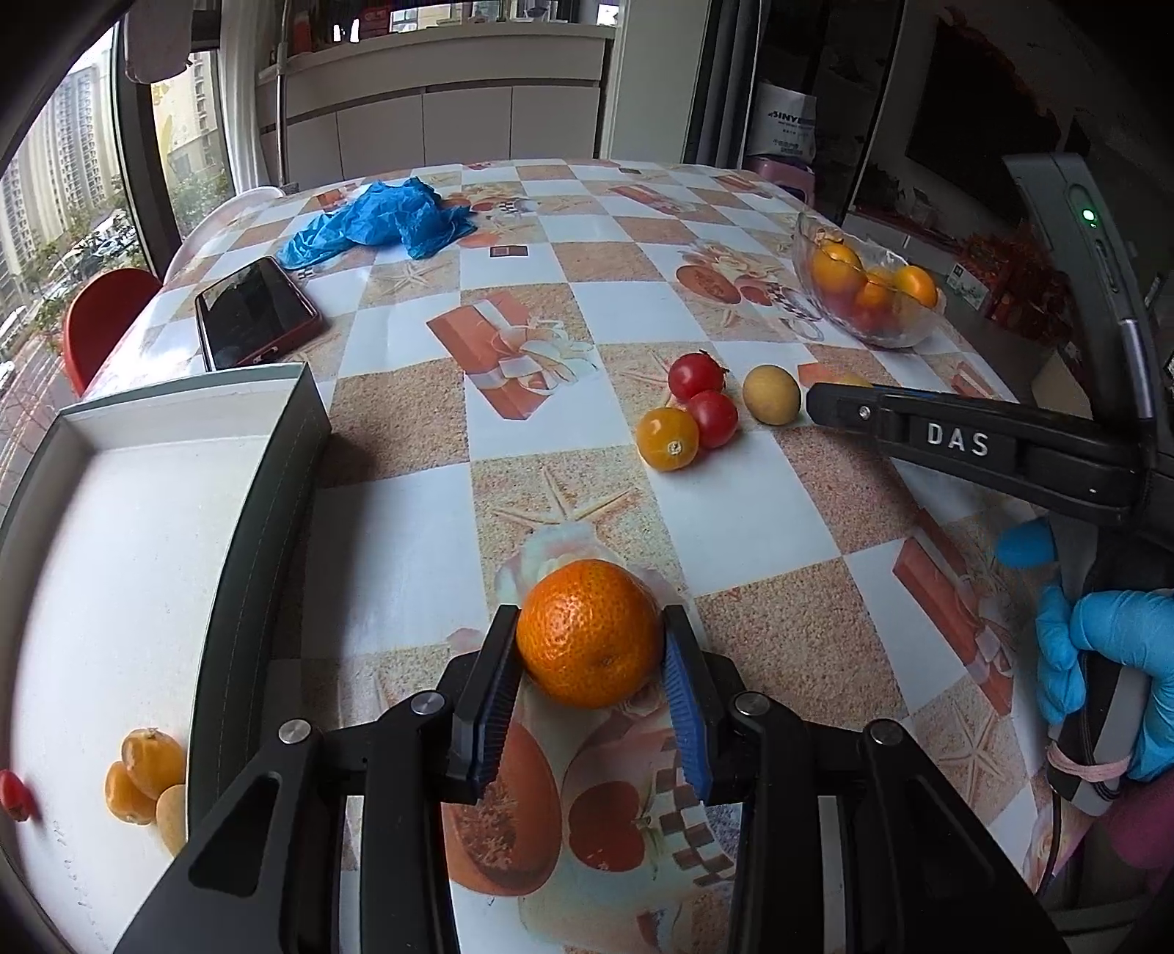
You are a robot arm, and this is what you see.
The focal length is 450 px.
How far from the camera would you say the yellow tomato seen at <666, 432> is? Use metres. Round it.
about 0.16m
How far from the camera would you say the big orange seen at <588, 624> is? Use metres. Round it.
about 0.10m
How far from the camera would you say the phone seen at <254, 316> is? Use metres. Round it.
about 0.20m
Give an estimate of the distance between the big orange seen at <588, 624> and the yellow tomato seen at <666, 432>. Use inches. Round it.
about 3in
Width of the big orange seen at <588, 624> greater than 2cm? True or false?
true
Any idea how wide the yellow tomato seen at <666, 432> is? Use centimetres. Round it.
about 2cm
